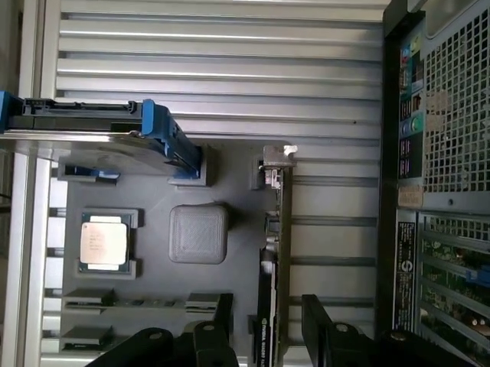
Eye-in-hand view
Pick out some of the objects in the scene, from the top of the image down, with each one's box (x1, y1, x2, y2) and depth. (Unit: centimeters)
- gray plastic tray: [60, 142, 276, 355]; 28.7 cm
- gray plastic block: [168, 145, 217, 187]; 26.2 cm
- gray plastic block: [57, 163, 117, 186]; 25.3 cm
- gray plastic block: [169, 204, 228, 265]; 15.0 cm
- gray plastic block: [82, 207, 144, 229]; 27.8 cm
- computer processor: [77, 208, 142, 276]; 27.3 cm
- gray plastic block: [74, 258, 139, 280]; 27.6 cm
- gray plastic block: [62, 288, 116, 314]; 26.3 cm
- gray plastic block: [185, 293, 220, 313]; 26.6 cm
- gray plastic block: [62, 326, 112, 346]; 26.7 cm

